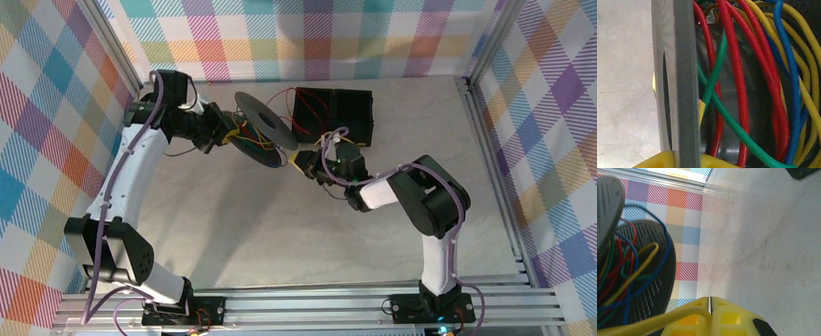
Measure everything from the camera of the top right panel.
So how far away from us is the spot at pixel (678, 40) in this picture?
About 5.4 centimetres from the camera.
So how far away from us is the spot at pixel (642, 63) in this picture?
About 37.6 centimetres from the camera.
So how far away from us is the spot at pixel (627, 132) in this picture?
About 40.2 centimetres from the camera.
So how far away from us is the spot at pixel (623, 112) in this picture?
About 38.0 centimetres from the camera.
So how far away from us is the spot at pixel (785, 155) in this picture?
About 10.1 centimetres from the camera.
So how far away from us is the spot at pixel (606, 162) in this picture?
About 38.6 centimetres from the camera.
